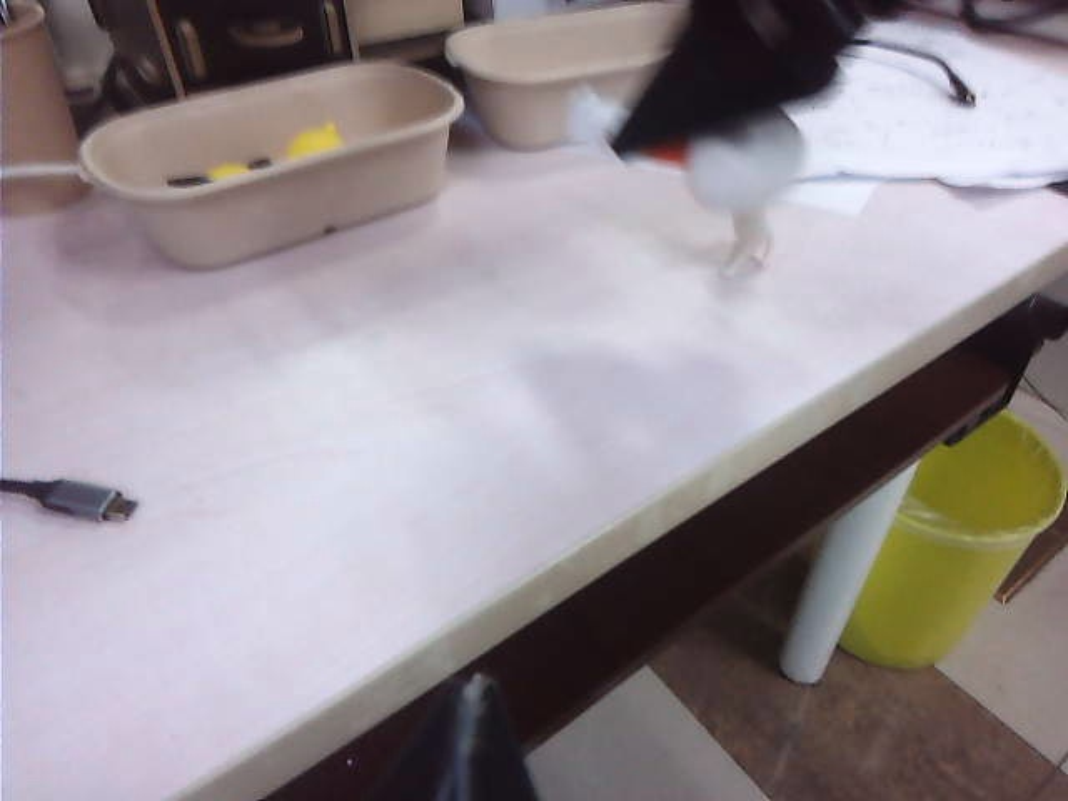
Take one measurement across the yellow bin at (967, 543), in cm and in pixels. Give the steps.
Actual span ≈ 36.0 cm
Opposite edges: (858, 656), (1034, 430)
Apparent span = √((1034 - 858)² + (656 - 430)²) = 286 px
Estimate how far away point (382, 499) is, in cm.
26.1
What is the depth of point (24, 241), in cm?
40.0
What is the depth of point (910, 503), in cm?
85.0
